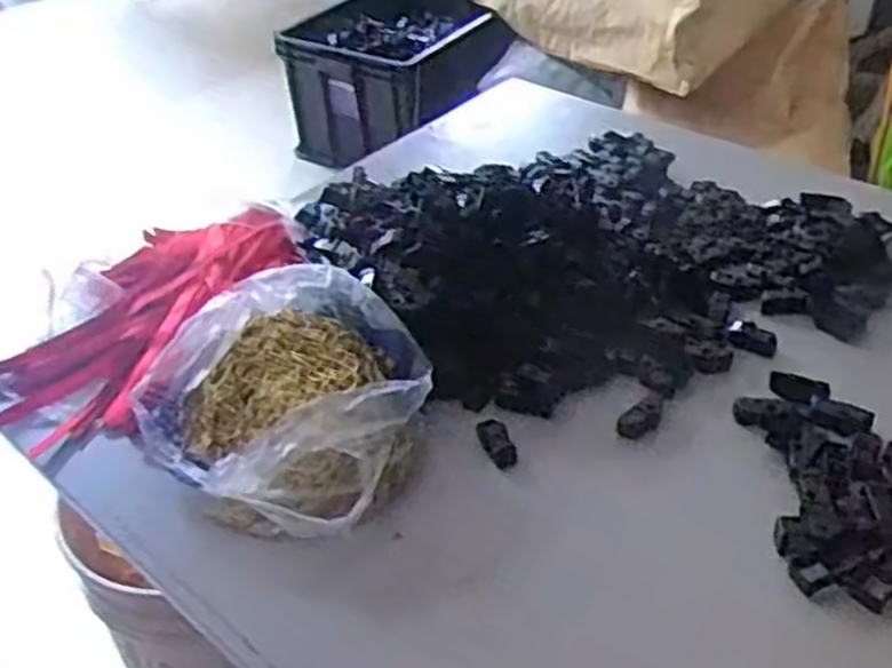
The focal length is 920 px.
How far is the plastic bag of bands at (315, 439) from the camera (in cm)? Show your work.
Edges: (399, 318), (208, 515)
Physical size ≈ 20.9 cm
Size in pixels = √((399 − 208)² + (515 − 318)²) = 274 px
Depth = focal length × physical size / size in pixels = 920 × 20.9 / 274 = 70.2 cm
